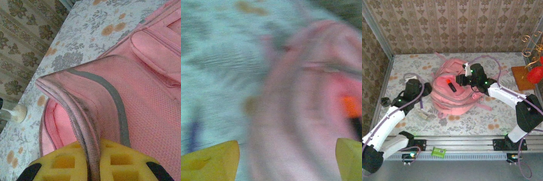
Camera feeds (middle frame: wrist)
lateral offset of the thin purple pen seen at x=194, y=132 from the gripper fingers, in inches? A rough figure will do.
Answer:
6 inches to the left or so.
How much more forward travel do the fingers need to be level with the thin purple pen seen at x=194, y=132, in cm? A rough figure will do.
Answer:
11 centimetres along the approach axis.
